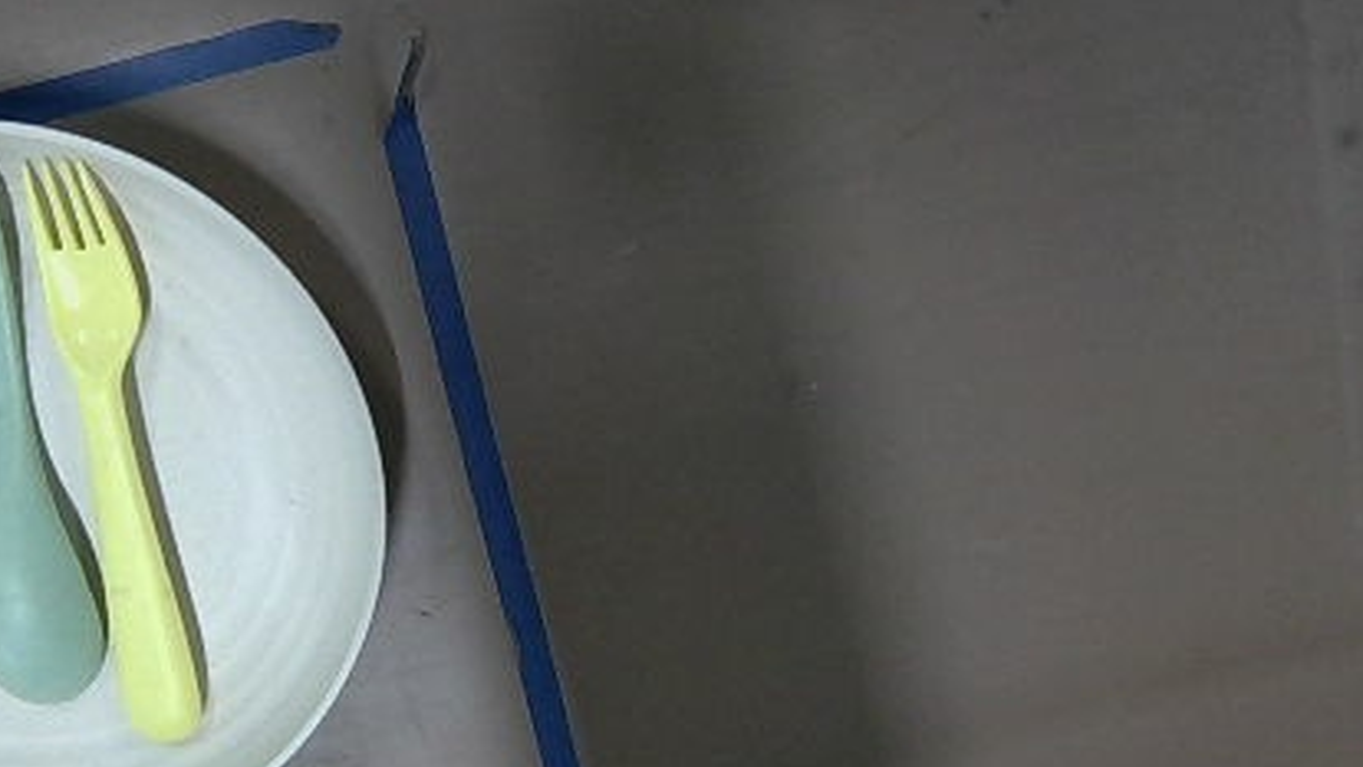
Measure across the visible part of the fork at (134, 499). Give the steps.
Actual size ≈ 16.2 cm
Endpoints: (69, 161), (182, 743)
Apparent size = √((182 − 69)² + (743 − 161)²) = 593 px
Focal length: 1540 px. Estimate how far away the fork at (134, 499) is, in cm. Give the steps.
Depth = focal length × actual size / apparent size = 1540 × 16.2 / 593 = 42.1 cm
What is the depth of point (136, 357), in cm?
41.1
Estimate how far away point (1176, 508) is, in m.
0.435
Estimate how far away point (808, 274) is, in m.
0.415
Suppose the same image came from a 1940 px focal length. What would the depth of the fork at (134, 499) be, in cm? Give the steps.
Depth = focal length × actual size / apparent size = 1940 × 16.2 / 593 = 53.0 cm
